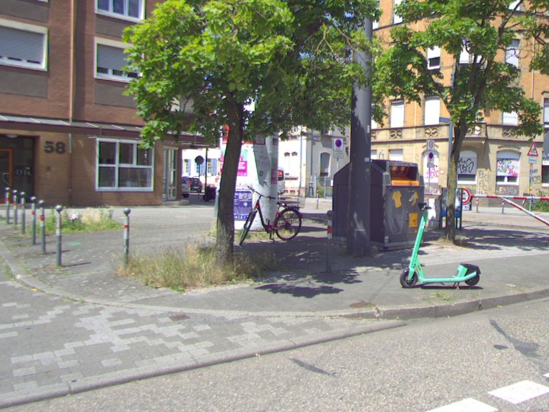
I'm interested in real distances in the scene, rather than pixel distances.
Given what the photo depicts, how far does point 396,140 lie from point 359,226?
26.0 metres

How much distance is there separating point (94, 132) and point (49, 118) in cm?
217

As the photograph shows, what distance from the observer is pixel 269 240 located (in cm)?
1159

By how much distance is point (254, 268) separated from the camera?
808 cm

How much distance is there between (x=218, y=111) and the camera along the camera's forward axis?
9.27 metres

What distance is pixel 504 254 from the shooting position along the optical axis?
1022cm

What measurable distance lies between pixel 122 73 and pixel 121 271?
10.4ft

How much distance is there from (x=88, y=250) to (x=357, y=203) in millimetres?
5067

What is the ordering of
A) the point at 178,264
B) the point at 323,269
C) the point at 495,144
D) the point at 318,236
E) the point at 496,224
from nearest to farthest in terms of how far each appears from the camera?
the point at 178,264 → the point at 323,269 → the point at 318,236 → the point at 496,224 → the point at 495,144

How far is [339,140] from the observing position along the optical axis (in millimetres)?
44025

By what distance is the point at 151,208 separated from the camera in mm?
23762

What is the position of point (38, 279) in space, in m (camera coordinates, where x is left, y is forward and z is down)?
(3.27, 7.82, 0.98)

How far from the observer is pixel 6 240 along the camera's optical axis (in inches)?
464

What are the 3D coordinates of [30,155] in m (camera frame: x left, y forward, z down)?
(10.01, 23.08, -2.02)

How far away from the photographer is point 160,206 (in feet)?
84.2

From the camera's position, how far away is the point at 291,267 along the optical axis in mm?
8507

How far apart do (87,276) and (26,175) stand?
17071mm

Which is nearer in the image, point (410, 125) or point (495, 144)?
point (495, 144)

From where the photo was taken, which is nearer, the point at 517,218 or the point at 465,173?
the point at 517,218

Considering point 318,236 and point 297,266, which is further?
point 318,236

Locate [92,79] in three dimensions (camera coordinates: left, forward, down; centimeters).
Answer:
(772, 2342, -524)

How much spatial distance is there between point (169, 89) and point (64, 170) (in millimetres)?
16928

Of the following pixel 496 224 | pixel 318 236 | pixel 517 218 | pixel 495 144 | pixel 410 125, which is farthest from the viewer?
pixel 410 125
